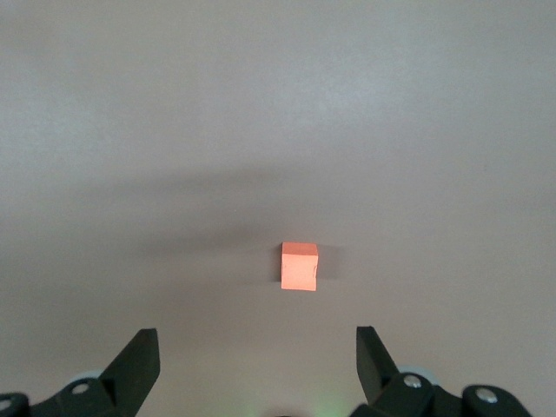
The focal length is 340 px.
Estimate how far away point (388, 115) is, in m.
0.56
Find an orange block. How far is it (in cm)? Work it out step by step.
Location: (300, 256)
Edge pixels: (299, 242), (299, 289)
Size in pixels = 289 - 242 = 47 px
Physical size: about 8.3 cm
Depth = focal length * physical size / size in pixels = 340 * 8.3 / 47 = 60.0 cm
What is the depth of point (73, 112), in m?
0.57
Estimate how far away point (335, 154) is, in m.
0.57
